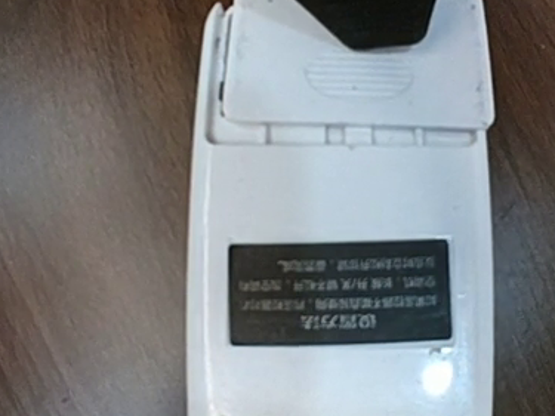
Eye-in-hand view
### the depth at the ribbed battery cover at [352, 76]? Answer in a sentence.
That's 86 mm.

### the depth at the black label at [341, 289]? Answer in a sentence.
That's 81 mm.

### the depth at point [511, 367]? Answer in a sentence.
That's 96 mm.

